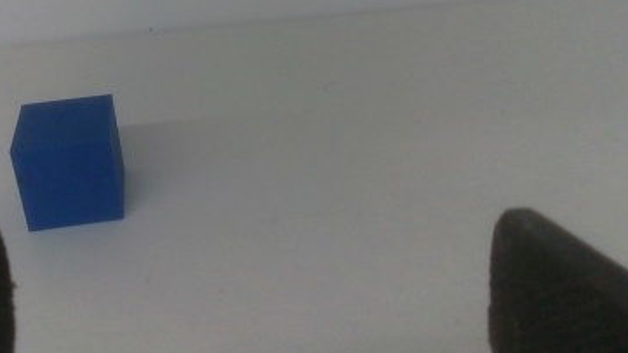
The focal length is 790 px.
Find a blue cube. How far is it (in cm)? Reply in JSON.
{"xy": [65, 152], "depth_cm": 39.9}
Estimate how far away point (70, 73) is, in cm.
59.5
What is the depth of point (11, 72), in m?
0.61
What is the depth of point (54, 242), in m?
0.41
